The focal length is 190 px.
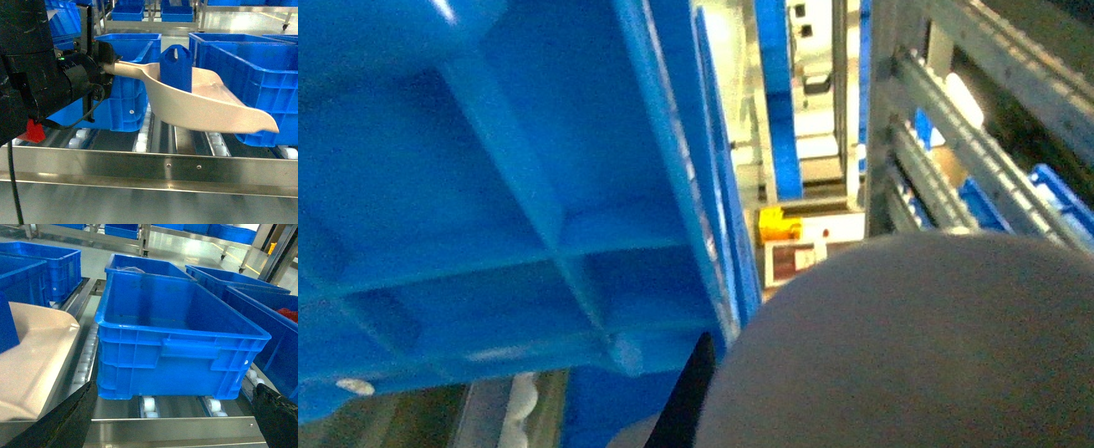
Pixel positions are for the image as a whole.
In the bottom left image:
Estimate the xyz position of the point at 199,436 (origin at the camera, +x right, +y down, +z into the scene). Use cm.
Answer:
(9.5, 19.0, 36.7)

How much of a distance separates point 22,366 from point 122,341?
7.79 inches

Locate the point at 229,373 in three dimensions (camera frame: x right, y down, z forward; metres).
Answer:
(0.161, 0.069, 0.386)

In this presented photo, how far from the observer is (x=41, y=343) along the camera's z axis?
1.324ft

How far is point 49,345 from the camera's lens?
40.5 cm

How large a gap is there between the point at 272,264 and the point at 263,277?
0.261 feet

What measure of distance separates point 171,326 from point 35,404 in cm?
53.7

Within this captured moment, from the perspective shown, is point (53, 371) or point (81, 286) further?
point (81, 286)

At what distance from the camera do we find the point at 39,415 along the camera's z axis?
0.274 metres

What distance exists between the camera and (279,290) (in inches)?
33.67

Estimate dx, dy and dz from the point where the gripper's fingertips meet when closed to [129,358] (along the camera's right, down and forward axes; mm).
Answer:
(-47, 9, 229)

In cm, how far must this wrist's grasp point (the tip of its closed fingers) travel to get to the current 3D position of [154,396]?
32.3

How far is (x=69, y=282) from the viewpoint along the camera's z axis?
836mm

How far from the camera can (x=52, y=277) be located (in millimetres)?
700

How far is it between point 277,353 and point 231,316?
0.627 ft

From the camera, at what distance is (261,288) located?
2.728ft

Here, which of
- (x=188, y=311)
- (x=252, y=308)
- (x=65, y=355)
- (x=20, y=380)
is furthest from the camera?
(x=188, y=311)

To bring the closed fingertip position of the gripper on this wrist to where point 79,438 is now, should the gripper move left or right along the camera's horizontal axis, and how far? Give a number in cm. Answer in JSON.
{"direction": "left", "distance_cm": 4.1}

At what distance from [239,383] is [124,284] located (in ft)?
1.638

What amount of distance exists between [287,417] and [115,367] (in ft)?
0.962

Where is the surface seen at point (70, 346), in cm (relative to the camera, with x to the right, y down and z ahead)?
(-17.8, 1.4, 41.1)

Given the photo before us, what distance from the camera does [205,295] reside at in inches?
24.76

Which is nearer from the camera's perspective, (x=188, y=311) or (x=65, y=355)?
(x=65, y=355)

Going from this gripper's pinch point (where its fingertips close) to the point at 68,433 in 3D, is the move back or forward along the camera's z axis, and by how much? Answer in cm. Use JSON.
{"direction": "back", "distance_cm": 2.9}

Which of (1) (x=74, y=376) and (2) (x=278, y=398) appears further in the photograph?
(1) (x=74, y=376)

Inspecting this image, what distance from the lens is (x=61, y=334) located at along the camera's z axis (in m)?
0.443

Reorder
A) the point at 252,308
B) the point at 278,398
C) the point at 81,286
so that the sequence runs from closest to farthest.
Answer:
1. the point at 278,398
2. the point at 252,308
3. the point at 81,286
